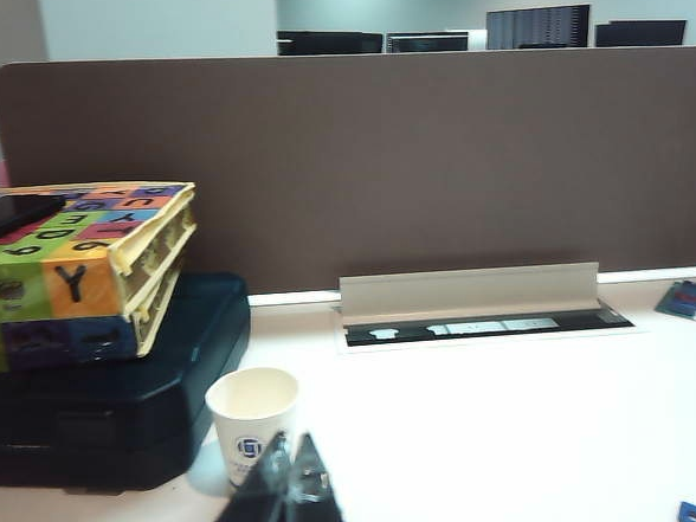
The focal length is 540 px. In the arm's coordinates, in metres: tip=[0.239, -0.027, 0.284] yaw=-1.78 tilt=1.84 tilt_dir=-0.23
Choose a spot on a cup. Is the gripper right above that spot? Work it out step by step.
Cup: at (252, 423)
Where the gripper would land: below the picture
Offset right in the picture: about -0.071 m
Offset up in the picture: about 0.270 m
Picture right, in the arm's axes = (cos(yaw), sin(yaw)) = (cos(-1.78), sin(-1.78)) = (-0.208, -0.978)
Picture up, in the arm's axes = (-sin(yaw), cos(yaw)) = (0.978, -0.208)
Move = offset right * picture right + offset up * picture up = -0.071 * (-0.208, -0.978) + 0.270 * (0.978, -0.208) = (0.279, 0.013) m
New position = tip + move = (0.239, -0.027) + (0.279, 0.013) = (0.518, -0.014) m
Distance to move = sqrt(0.279^2 + 0.013^2) = 0.279 m
Lined up (within 0.02 m)? 0.279 >= 0.02, so no
